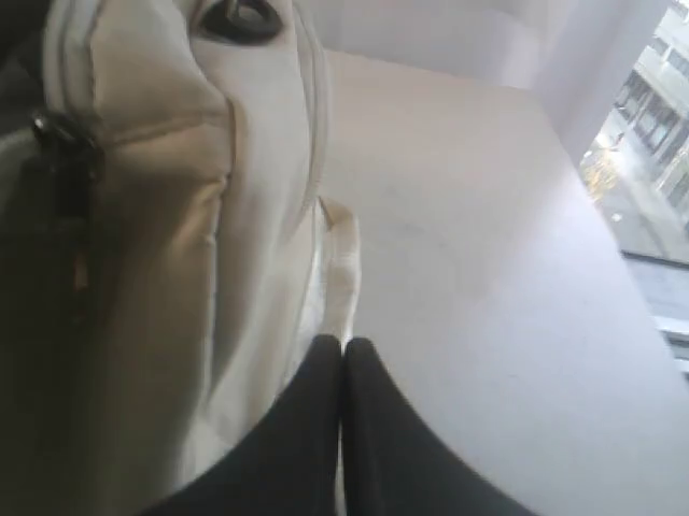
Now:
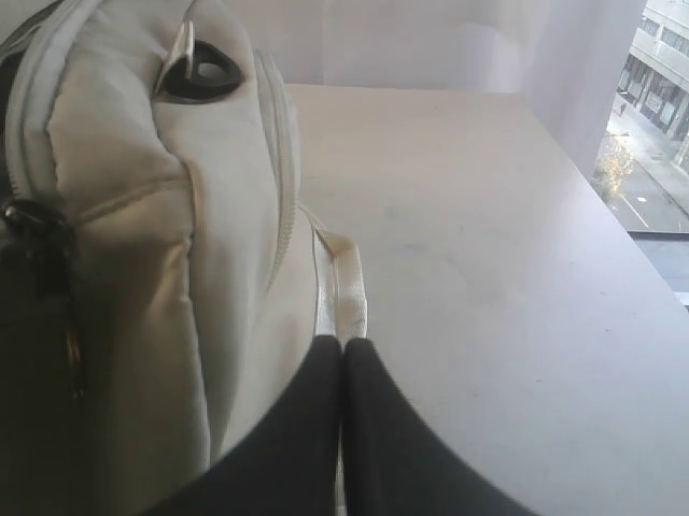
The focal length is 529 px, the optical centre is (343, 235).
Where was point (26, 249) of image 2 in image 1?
[52, 164]
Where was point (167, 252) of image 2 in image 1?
[200, 188]
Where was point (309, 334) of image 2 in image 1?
[299, 298]
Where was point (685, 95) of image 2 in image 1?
[679, 120]
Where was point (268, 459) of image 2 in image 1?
on the gripper
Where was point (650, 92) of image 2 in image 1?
[646, 112]
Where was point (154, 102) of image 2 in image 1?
[192, 37]
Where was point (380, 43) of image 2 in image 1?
[400, 17]
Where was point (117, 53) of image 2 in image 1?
out of view
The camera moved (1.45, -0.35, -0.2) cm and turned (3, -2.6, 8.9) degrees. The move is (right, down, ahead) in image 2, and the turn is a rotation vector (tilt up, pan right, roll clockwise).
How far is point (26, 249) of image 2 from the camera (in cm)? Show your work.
Same point in image 1: (52, 164)
Lens distortion: small
Corrected for the turn = (52, 164) rotated by (-3, 2.6, -8.9) degrees = (78, 236)
Shift in x = 78 − 26 = 52 px
Pixels from centre = 78 − 343 = -265 px
Depth = (focal length × move right − pixels from centre × move ahead) ÷ shift = (529 × 1.45 − (-265) × (-0.2)) ÷ 52 = (767.05 − 53) ÷ 52 = 714.05 ÷ 52 = 13.7 cm
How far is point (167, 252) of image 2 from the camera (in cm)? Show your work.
Same point in image 1: (200, 188)
Lens distortion: small
Corrected for the turn = (200, 188) rotated by (-3, 2.6, -8.9) degrees = (222, 237)
Shift in x = 222 − 167 = 55 px
Pixels from centre = 222 − 343 = -121 px
Depth = (focal length × move right − pixels from centre × move ahead) ÷ shift = (529 × 1.45 − (-121) × (-0.2)) ÷ 55 = (767.05 − 24.2) ÷ 55 = 742.85 ÷ 55 = 13.5 cm
